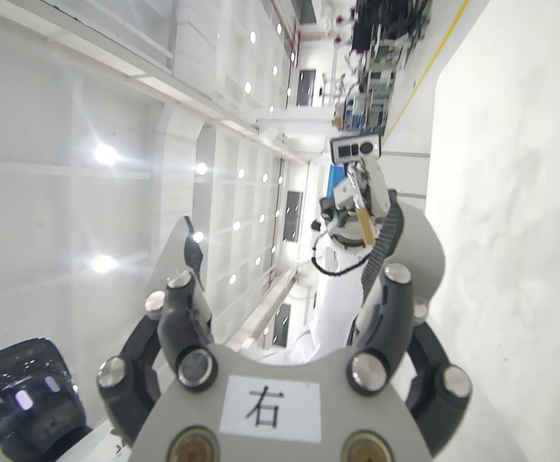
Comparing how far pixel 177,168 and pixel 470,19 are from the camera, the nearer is pixel 470,19.
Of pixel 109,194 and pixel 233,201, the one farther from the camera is pixel 233,201.
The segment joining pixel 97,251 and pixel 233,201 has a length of 3.35 m.
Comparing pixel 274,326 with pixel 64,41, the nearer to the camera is pixel 64,41.
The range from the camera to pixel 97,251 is 3.23 m.
